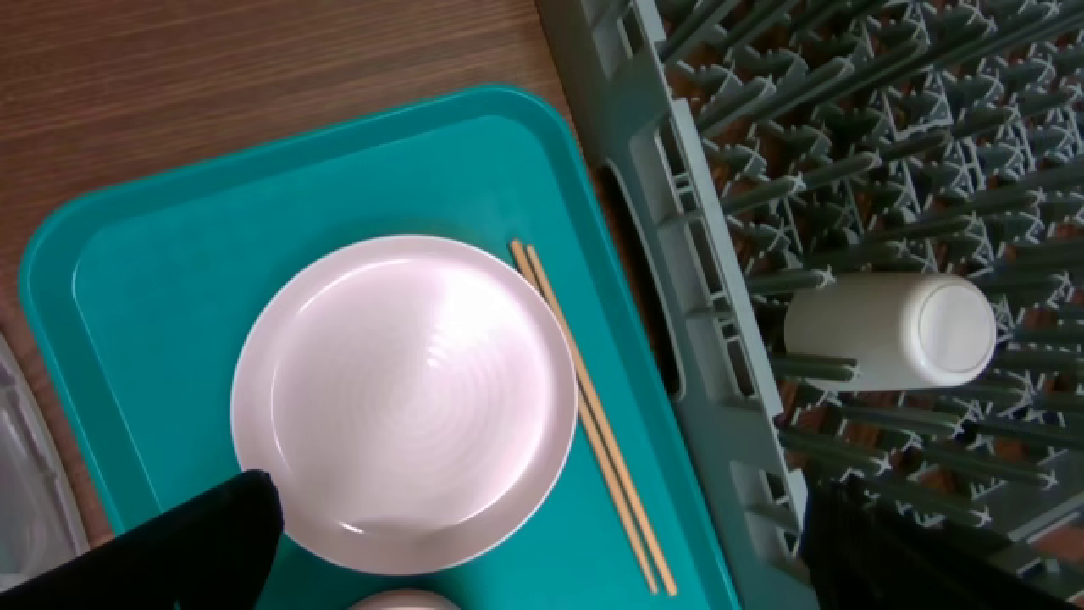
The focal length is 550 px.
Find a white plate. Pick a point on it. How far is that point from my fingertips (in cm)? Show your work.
Where the fingertips would meet: pixel (538, 501), depth ≈ 9.5 cm
White plate: pixel (403, 407), depth ≈ 31.9 cm
Ahead = object depth - fingertip depth = 31.9 - 9.5 = 22.4 cm
Right of the fingertips ≈ -8.0 cm
Down from the fingertips ≈ 2.5 cm
Total distance = √(ahead² + right² + down²) = √(22.4² + (-8.0)² + 2.5²) = 23.9 cm
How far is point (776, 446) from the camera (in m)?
0.27
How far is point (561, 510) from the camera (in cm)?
34.1
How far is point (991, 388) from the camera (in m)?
0.38
